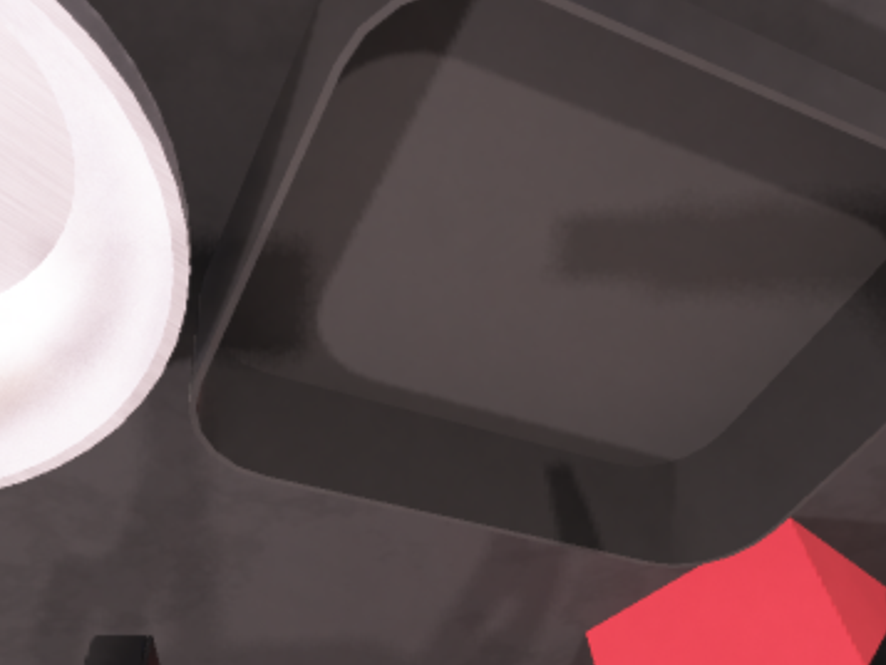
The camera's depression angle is 48 deg.
